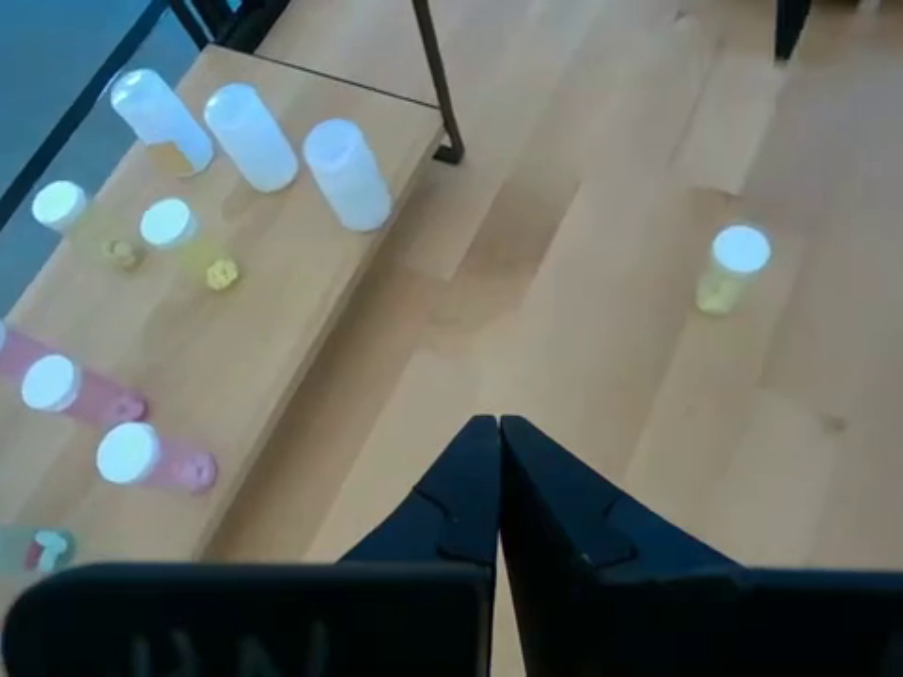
Planning a pinch grasp on the medicine bottle: how wide is it (centimeters)? Roughly is fine. Don't use digits.
Three centimetres.
wondering how long the medicine bottle is
Use centimeters. Roughly is fine. Don't use digits.
Six centimetres.
Between the shelf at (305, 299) and the lone yellowish bottle, which is at greater depth?
The shelf.
Using depth, how far is the medicine bottle at (258, 140) from the lone yellowish bottle at (734, 267) (centimeters)? Roughly is fine. Don't use digits.
Twenty-six centimetres.
